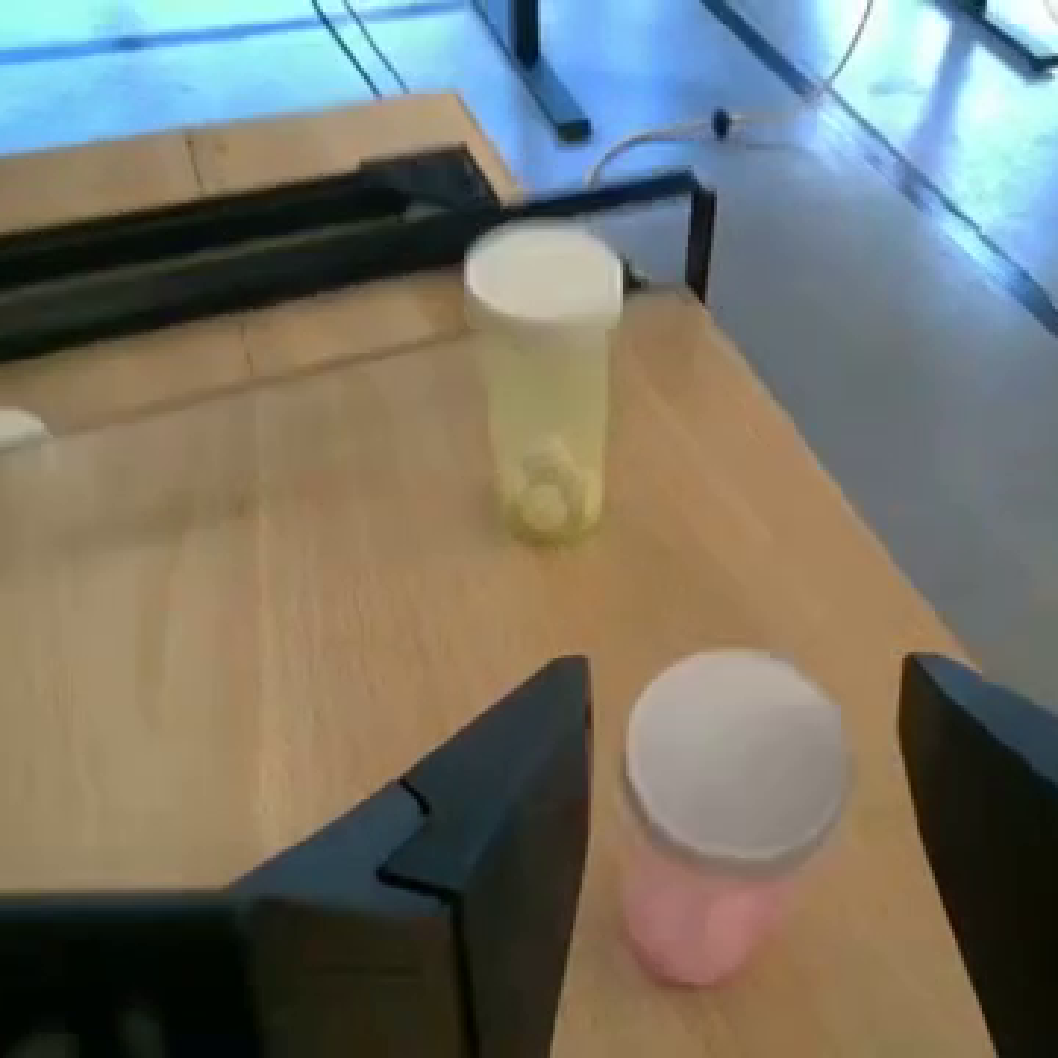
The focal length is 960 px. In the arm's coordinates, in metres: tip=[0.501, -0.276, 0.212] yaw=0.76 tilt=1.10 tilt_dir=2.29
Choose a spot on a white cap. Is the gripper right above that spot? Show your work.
White cap: at (727, 809)
Where the gripper would land: (761, 713)
Error right in the picture ~ -0.005 m
Error up in the picture ~ -0.012 m
Picture right, in the arm's axes = (cos(yaw), sin(yaw)) = (cos(0.76), sin(0.76)) = (0.725, 0.689)
Picture up, in the arm's axes = (-sin(yaw), cos(yaw)) = (-0.689, 0.725)
Move = error right * picture right + error up * picture up = -0.005 * (0.725, 0.689) + (-0.012) * (-0.689, 0.725) = (0.005, -0.012) m
Target = tip + move = (0.501, -0.276) + (0.005, -0.012) = (0.506, -0.288) m
Length of the move = sqrt(0.005**2 + (-0.012)**2) = 0.013 m
Lined up (within 0.02 m)? 0.013 < 0.02, so yes
